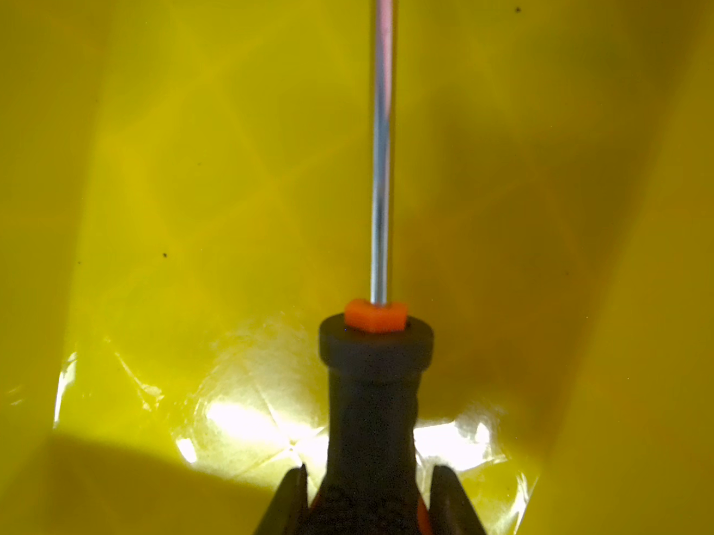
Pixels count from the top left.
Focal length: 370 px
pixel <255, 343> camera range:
0.107 m.
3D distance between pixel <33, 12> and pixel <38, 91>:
0.014 m.
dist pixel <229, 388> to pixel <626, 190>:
0.121 m.
